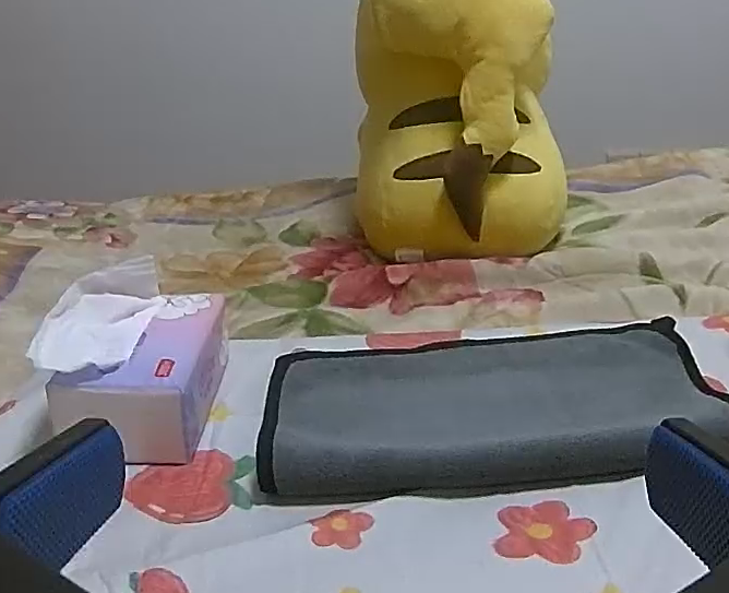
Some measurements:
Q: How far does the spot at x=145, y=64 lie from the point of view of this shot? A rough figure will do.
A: Around 180 cm.
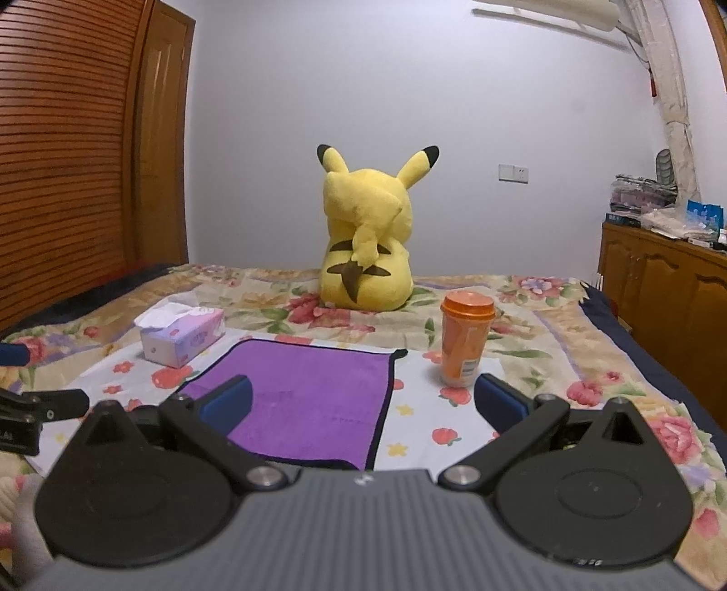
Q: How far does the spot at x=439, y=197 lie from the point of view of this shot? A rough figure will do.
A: Around 172 cm.
